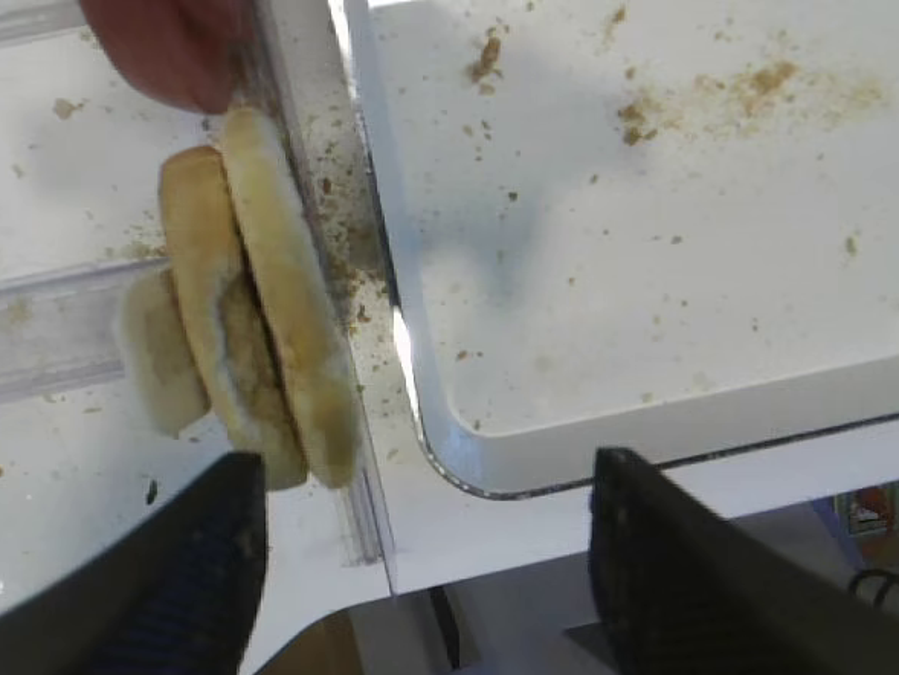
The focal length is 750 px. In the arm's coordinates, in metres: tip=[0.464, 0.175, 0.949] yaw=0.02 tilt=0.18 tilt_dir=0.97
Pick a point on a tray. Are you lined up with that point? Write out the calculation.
Tray: pixel (647, 222)
Going straight down, the gripper lands at: (382, 332)
Error right in the image ≈ 0.086 m
Error up in the image ≈ 0.034 m
Image right, in the arm's axes = (cos(yaw), sin(yaw)) = (cos(0.02), sin(0.02)) = (1.000, 0.020)
Image up, in the arm's axes = (-sin(yaw), cos(yaw)) = (-0.020, 1.000)
Move = error right × image right + error up × image up = 0.086 × (1.000, 0.020) + 0.034 × (-0.020, 1.000) = (0.085, 0.036) m
Goal = tip + move = (0.464, 0.175) + (0.085, 0.036) = (0.549, 0.211) m
Distance to move = √(0.085² + 0.036²) = 0.092 m
Lined up (within 0.02 m)? 0.092 ≥ 0.02, so no
